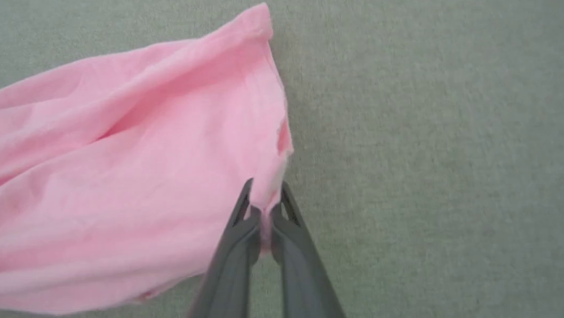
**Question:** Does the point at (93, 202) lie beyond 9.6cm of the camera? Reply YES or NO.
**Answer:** YES

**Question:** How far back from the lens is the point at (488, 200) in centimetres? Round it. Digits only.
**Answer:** 15

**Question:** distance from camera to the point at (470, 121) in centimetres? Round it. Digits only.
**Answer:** 17

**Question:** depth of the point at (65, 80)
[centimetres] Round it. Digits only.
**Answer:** 17

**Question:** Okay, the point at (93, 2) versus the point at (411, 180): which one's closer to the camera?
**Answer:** point at (411, 180)

